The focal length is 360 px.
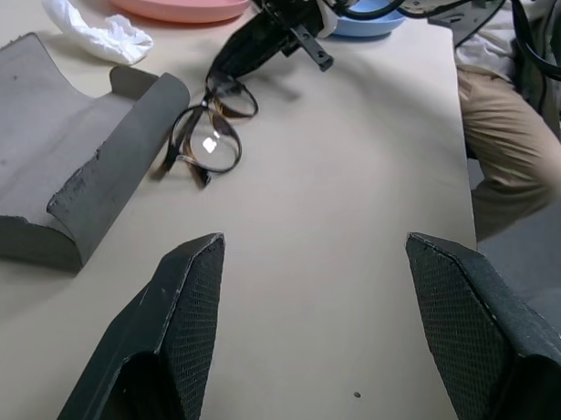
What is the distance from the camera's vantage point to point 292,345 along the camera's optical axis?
15.8cm

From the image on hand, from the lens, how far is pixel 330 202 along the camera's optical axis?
0.754 ft

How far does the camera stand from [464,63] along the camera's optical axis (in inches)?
38.86

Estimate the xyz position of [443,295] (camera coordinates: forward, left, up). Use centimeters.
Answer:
(8.0, -3.7, -1.9)

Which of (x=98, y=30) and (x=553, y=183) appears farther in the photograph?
(x=553, y=183)

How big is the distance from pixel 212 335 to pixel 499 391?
6.1 centimetres

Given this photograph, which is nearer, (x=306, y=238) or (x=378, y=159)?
(x=306, y=238)

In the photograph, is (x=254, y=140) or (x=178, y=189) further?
(x=254, y=140)

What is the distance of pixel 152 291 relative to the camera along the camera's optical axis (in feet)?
0.225

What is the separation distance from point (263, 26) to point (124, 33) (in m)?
0.135

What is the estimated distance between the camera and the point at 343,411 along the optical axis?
14.1 cm

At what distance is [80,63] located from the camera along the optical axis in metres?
0.315

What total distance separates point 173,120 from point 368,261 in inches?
5.95

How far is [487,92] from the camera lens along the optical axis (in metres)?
0.933

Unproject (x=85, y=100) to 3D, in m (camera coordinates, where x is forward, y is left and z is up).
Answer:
(0.267, 0.145, 0.081)

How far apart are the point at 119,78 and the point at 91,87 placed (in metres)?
0.047

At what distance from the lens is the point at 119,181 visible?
194 millimetres
